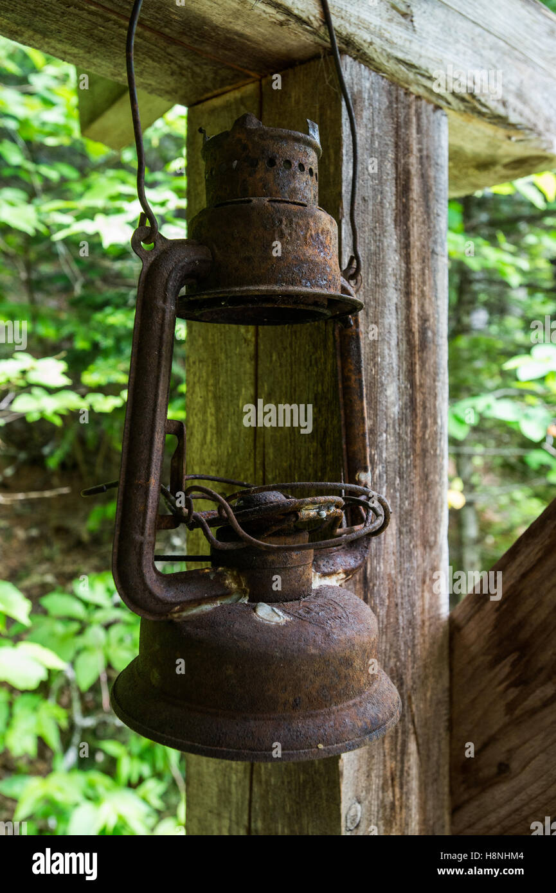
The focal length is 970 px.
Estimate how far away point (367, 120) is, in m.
0.666
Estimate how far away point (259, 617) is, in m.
0.503
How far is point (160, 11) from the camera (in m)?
0.588
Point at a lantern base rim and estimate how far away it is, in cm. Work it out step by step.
Location: (233, 728)
Endpoints: (118, 717), (389, 728)
Apparent span = √((389 − 118)² + (728 − 717)²) = 271 px
Physical span ≈ 13.8 cm
Distance from the camera = focal length × physical span ÷ apparent span = 970 × 13.8 ÷ 271 = 49.4 cm
